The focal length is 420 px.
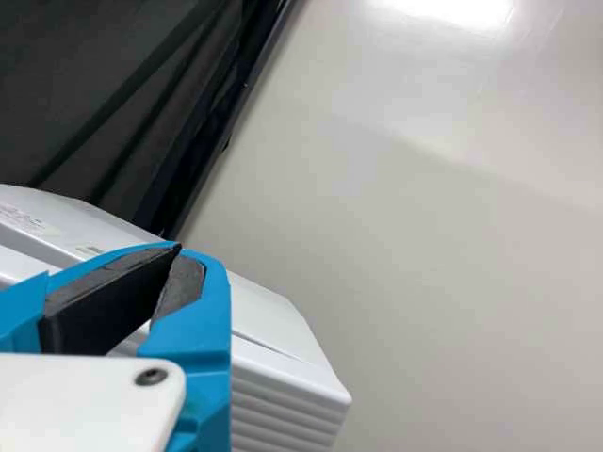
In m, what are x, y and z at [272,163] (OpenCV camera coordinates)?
(-0.065, -0.142, 0.969)

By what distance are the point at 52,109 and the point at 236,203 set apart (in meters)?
0.411

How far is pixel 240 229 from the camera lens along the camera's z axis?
3.131 ft

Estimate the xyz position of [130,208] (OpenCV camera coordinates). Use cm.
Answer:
(-36.4, -3.6, 90.8)

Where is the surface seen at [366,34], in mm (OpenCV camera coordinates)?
(149, -438, 978)

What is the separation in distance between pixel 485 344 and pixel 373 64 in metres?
0.630

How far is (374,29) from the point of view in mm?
975

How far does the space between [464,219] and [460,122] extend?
0.206 metres

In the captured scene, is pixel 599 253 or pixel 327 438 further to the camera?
pixel 599 253

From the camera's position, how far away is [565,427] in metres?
0.728

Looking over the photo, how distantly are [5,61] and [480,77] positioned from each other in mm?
840

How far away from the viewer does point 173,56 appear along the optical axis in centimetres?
83.2

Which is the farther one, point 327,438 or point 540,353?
point 540,353

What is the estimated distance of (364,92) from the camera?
3.114ft

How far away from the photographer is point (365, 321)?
846 mm

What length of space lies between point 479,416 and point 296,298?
400 millimetres

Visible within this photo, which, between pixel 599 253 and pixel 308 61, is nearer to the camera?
pixel 599 253

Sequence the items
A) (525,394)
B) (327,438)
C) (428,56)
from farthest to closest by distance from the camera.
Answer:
(428,56)
(525,394)
(327,438)

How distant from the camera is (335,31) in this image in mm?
999

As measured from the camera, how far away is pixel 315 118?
0.966 m

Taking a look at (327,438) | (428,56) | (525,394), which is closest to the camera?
(327,438)

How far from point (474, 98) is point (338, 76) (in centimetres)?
29.7

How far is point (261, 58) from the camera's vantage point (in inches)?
39.71
